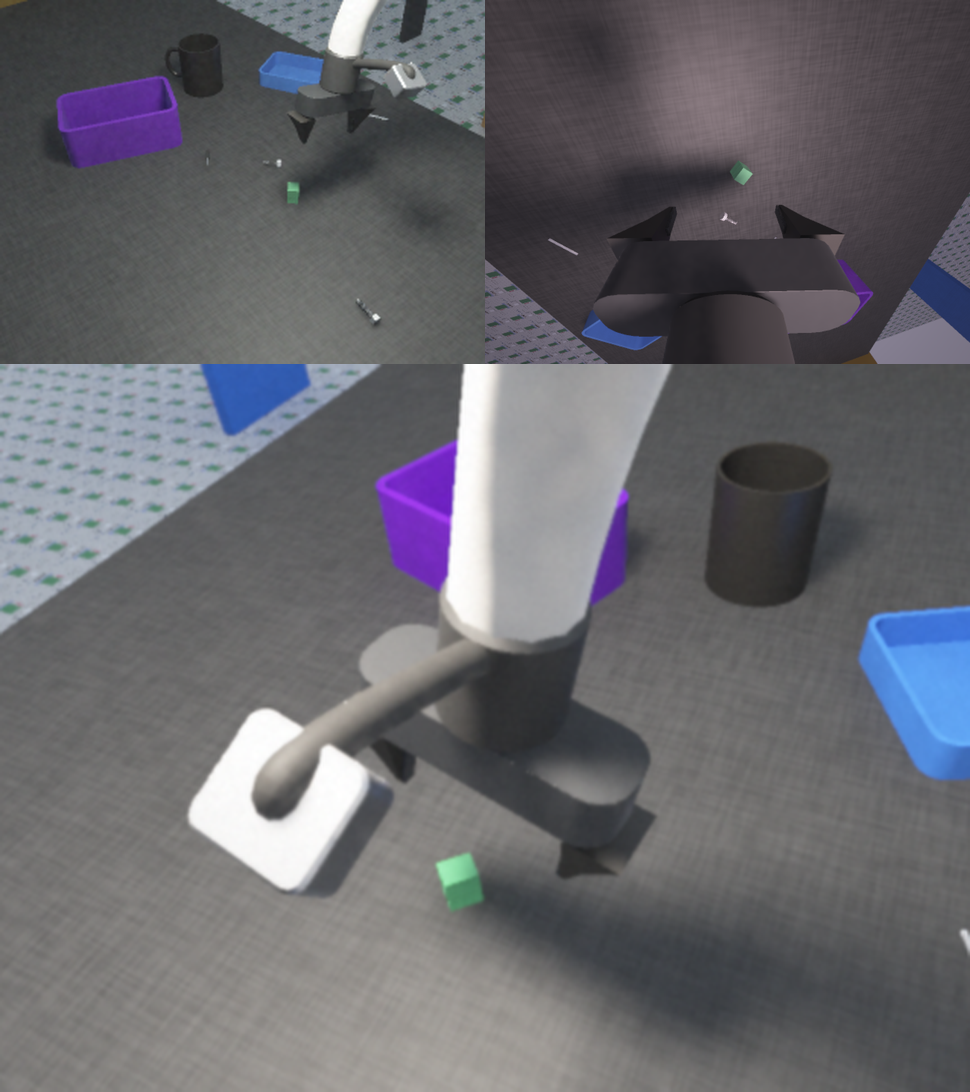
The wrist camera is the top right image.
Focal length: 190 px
The camera sees the bolt at pixel (725,216) at a depth of 30.8 cm.
The range from the camera to the block at pixel (740,173) is 25.9 cm.
The distance from the camera to the surface at (569,270) minus the distance to the surface at (487,91) comes out to 12.3 cm.
